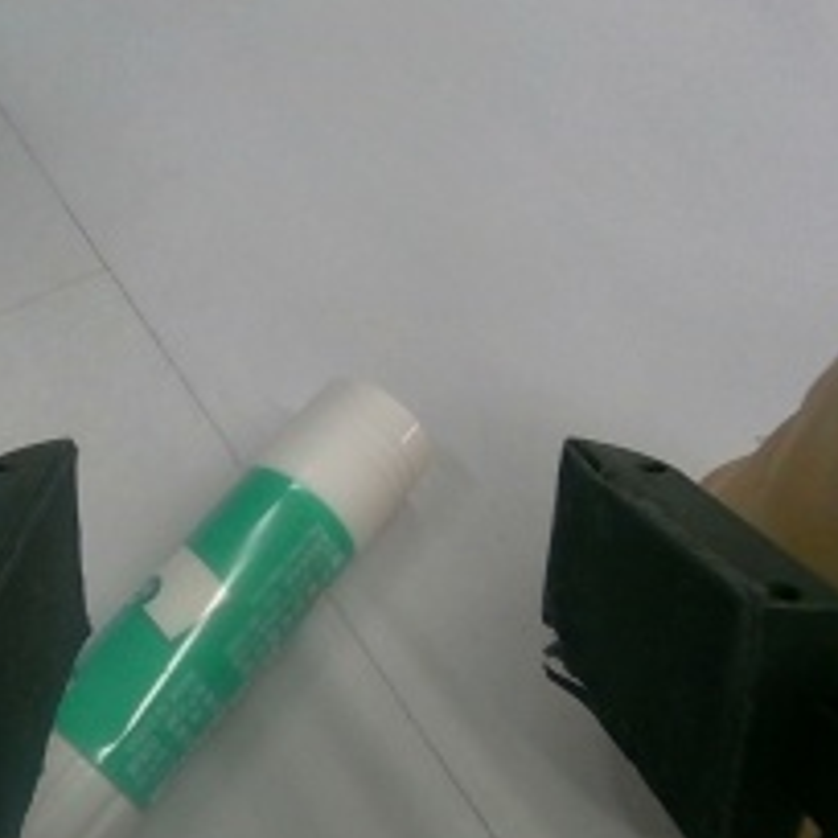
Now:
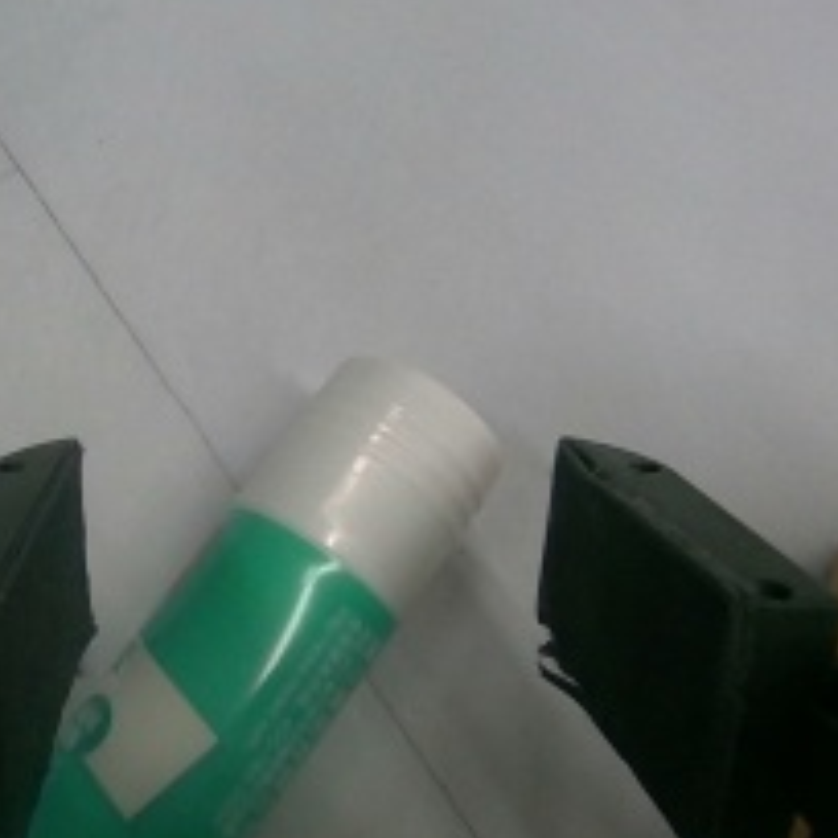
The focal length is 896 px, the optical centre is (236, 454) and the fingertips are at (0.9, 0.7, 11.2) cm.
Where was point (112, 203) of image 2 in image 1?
[172, 292]
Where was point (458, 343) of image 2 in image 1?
[411, 390]
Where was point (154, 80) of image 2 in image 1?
[205, 215]
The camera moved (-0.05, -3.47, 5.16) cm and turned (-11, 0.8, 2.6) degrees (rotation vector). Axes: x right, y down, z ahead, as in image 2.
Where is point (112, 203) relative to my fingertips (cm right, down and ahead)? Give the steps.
In image 1: (172, 292)
Lens distortion: small
Corrected for the turn = (172, 292) rotated by (11, -0.8, -2.6) degrees = (144, 109)
Parallax in y = 109 - 203 = -94 px
Pixels from centre = 109 - 454 = -345 px
Depth = (focal length * move down - pixels from centre * move ahead) / parallax = (896 * (-3.47) - (-345) * 5.16) / (-94) = (-3109.12 - (-1780.2)) / (-94) = -1328.92 / (-94) = 14.1 cm
Right of the camera = (x - centre x) * depth / focal length = (112 - 236) * 14.1 / 896 = -2.0 cm
Down from the camera = (y - centre y) * depth / focal length = (203 - 454) * 14.1 / 896 = -3.9 cm
From the fingertips = (right, down, depth) - fingertips = (-2.0, -3.9, 14.1) - (0.9, 0.7, 11.2) = (-2.9, -4.6, 2.9) cm
If I closed now, would that point be between the fingertips? no
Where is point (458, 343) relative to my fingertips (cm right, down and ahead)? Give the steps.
In image 1: (411, 390)
Lens distortion: small
Corrected for the turn = (411, 390) rotated by (11, -0.8, -2.6) degrees = (397, 205)
Parallax in y = 205 - 343 = -138 px
Pixels from centre = 205 - 454 = -249 px
Depth = (focal length * move down - pixels from centre * move ahead) / parallax = (896 * (-3.47) - (-249) * 5.16) / (-138) = (-3109.12 - (-1284.84)) / (-138) = -1824.28 / (-138) = 13.2 cm
Right of the camera = (x - centre x) * depth / focal length = (458 - 236) * 13.2 / 896 = 3.3 cm
Down from the camera = (y - centre y) * depth / focal length = (343 - 454) * 13.2 / 896 = -1.6 cm
From the fingertips = (right, down, depth) - fingertips = (3.3, -1.6, 13.2) - (0.9, 0.7, 11.2) = (2.4, -2.3, 2.0) cm
If I closed now, would that point be between the fingertips? no
